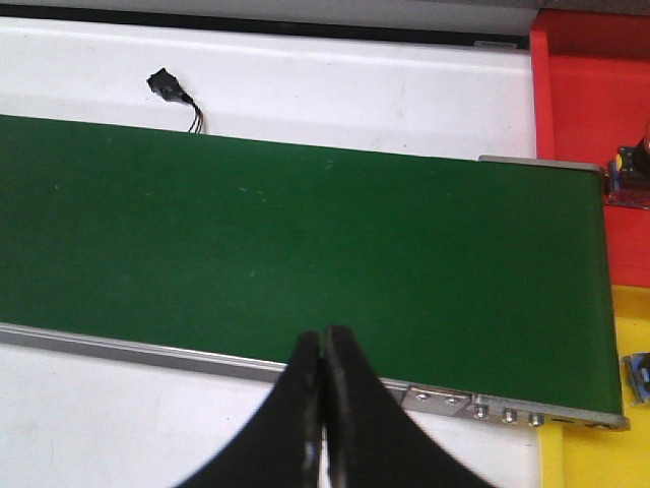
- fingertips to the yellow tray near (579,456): 0.273 metres
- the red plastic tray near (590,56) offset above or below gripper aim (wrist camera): 0.060 metres up
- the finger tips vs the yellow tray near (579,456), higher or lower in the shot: higher
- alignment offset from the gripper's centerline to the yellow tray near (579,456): 0.156 metres right; 0.169 metres down
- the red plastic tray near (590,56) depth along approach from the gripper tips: 0.379 metres
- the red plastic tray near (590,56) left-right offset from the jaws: 0.233 metres right
